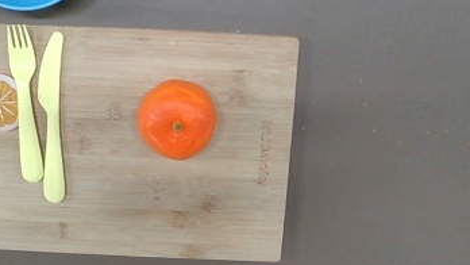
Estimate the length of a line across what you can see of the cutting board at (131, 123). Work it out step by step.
Real size ≈ 23.7 cm
Endpoints: (126, 254), (136, 30)
Size in pixels = √((136 - 126)² + (254 - 30)²) = 224 px
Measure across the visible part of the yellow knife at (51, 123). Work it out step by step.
Real size ≈ 16.9 cm
Endpoints: (50, 37), (53, 202)
Size in pixels = √((53 - 50)² + (202 - 37)²) = 165 px
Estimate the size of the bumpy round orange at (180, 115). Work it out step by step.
Real size ≈ 7.2 cm
Endpoints: (150, 146), (205, 90)
Size in pixels = √((205 - 150)² + (146 - 90)²) = 78 px
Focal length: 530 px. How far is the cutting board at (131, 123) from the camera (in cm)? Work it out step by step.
Distance from the camera = focal length · real size / size in pixels = 530 · 23.7 / 224 = 56.1 cm
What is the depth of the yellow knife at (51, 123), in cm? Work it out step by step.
Distance from the camera = focal length · real size / size in pixels = 530 · 16.9 / 165 = 54.3 cm
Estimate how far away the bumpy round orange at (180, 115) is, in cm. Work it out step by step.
Distance from the camera = focal length · real size / size in pixels = 530 · 7.2 / 78 = 48.9 cm
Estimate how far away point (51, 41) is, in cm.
51.4
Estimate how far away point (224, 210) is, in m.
0.551
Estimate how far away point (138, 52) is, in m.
0.518
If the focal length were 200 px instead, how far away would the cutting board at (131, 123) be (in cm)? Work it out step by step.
Distance from the camera = focal length · real size / size in pixels = 200 · 23.7 / 224 = 21.2 cm
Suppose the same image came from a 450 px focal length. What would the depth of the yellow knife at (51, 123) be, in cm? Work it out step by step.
Distance from the camera = focal length · real size / size in pixels = 450 · 16.9 / 165 = 46.1 cm
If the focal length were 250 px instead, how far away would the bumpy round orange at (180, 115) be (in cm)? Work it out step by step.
Distance from the camera = focal length · real size / size in pixels = 250 · 7.2 / 78 = 23.1 cm
